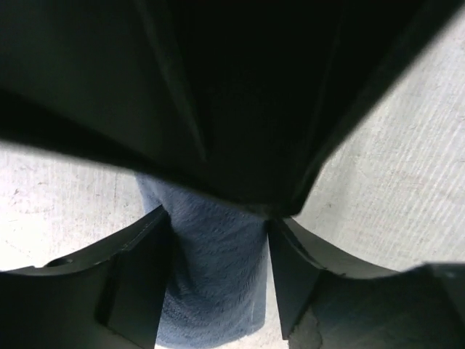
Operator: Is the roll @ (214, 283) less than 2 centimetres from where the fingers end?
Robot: nope
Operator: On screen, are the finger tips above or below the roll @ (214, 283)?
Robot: above
